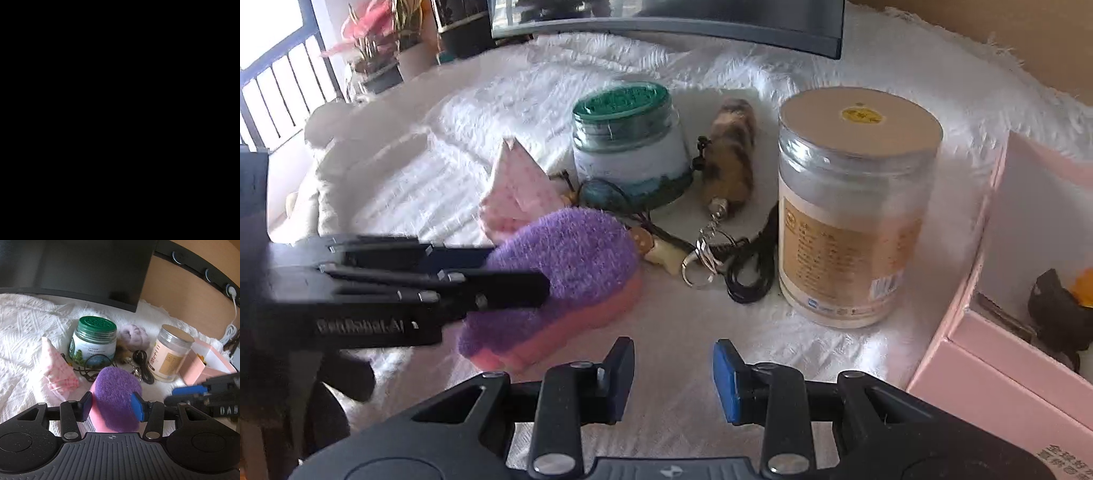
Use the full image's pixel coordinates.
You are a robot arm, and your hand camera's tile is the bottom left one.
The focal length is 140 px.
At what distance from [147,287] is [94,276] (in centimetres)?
22.4

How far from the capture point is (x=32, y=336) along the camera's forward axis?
217 millimetres

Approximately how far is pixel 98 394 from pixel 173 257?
507 mm

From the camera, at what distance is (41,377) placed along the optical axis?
0.174m

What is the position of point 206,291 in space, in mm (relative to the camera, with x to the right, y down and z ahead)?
(370, -288, 444)

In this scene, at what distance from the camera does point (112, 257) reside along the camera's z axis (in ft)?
0.951

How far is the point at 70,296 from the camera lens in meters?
0.333

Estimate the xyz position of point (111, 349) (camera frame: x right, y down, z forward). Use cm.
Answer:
(-1.4, -1.8, 23.0)

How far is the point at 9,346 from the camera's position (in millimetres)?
197

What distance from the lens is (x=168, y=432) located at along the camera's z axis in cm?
17.8

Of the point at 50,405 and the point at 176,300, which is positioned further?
the point at 176,300

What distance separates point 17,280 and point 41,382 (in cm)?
36.5

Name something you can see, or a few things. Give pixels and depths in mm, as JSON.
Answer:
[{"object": "purple-and-pink sponge", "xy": [117, 396], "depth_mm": 136}, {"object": "lilac fluffy ball", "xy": [135, 338], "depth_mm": 330}, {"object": "white bedspread", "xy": [0, 343], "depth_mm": 192}, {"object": "green-lidded jar", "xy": [94, 339], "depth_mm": 206}, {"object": "pink checked pouch", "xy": [57, 363], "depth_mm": 173}]

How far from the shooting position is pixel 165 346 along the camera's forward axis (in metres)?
0.249

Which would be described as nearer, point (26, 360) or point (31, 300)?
point (26, 360)

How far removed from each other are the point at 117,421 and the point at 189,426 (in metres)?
0.073

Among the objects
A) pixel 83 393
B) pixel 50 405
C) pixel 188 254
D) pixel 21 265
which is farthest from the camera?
pixel 188 254

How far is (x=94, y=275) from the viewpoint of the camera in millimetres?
312
